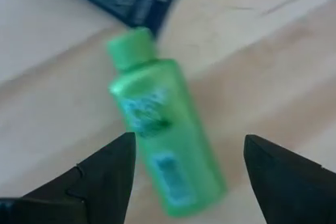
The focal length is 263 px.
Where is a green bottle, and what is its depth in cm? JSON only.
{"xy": [164, 149], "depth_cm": 12.7}
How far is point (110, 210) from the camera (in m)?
0.075
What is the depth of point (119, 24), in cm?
14.0
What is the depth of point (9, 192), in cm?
14.4
